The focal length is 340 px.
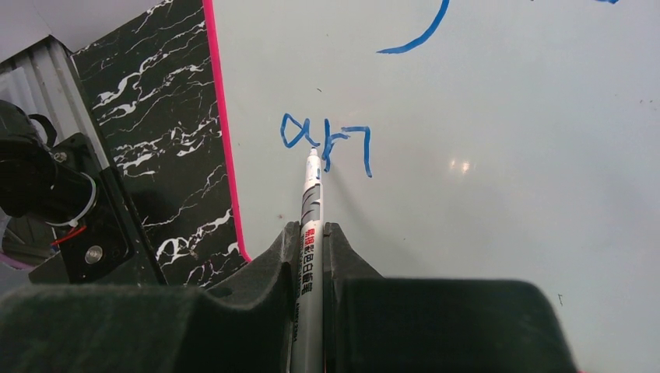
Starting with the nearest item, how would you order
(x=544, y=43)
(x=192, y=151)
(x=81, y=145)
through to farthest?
(x=544, y=43), (x=192, y=151), (x=81, y=145)

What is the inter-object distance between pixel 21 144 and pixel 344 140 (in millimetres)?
282

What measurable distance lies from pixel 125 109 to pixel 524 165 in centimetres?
46.7

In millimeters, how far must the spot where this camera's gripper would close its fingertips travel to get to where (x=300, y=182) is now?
87

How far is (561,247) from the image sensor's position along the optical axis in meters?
0.19

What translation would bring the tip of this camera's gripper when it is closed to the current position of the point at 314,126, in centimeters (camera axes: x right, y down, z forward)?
(-0.2, -5.6, 5.5)

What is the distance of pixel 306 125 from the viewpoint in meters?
0.21

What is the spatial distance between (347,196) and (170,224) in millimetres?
234

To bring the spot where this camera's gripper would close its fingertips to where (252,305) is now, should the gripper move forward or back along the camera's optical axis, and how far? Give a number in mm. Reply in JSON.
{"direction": "back", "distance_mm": 107}

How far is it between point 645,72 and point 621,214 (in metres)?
0.07

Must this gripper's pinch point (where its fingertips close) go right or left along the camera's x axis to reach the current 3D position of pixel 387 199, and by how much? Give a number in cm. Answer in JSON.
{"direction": "right", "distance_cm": 4.4}

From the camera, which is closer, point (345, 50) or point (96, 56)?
point (345, 50)

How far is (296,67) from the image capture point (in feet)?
0.61

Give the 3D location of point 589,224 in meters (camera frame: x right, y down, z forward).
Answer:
(0.138, 0.018, 0.178)

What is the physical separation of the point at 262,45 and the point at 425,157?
110mm

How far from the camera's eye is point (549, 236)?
19.0 centimetres

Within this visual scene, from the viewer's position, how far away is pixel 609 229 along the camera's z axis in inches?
6.91

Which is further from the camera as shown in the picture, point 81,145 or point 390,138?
point 81,145

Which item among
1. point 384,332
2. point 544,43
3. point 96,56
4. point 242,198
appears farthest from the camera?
point 96,56

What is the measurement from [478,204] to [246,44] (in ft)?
0.53

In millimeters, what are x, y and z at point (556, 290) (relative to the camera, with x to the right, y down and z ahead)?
(140, 62, 207)

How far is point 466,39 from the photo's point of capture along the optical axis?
152 mm

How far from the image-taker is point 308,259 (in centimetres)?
10.7

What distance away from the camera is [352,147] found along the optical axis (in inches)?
8.03

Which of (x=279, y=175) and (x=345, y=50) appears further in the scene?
(x=279, y=175)

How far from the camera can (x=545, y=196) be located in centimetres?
17.9

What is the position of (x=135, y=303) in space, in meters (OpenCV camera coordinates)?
(-0.019, 0.011, 0.032)
